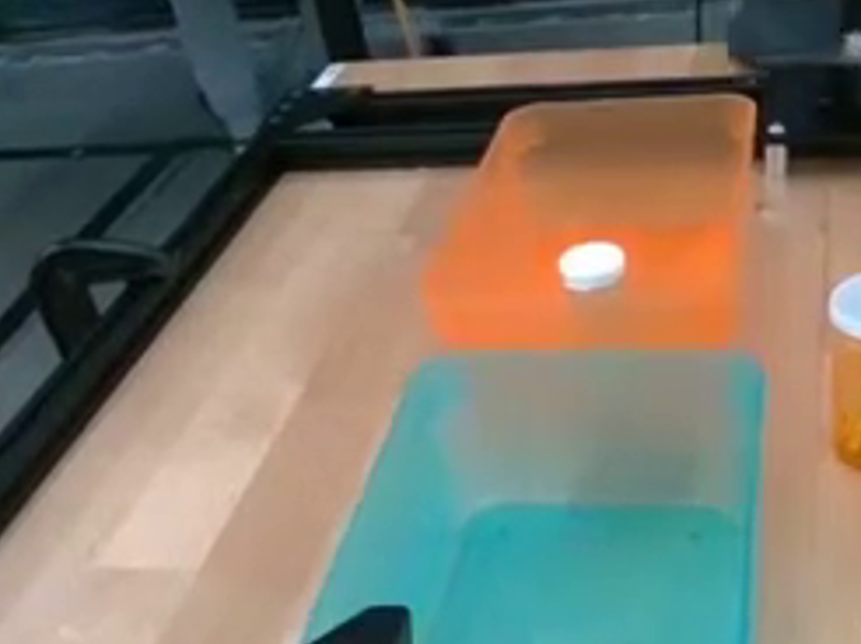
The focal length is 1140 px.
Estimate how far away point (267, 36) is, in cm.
322.8
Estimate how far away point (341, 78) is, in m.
0.804
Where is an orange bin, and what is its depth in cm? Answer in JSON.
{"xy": [614, 169], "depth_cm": 54.5}
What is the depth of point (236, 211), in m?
0.667
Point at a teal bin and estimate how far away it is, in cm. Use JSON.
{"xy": [551, 530], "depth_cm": 43.9}
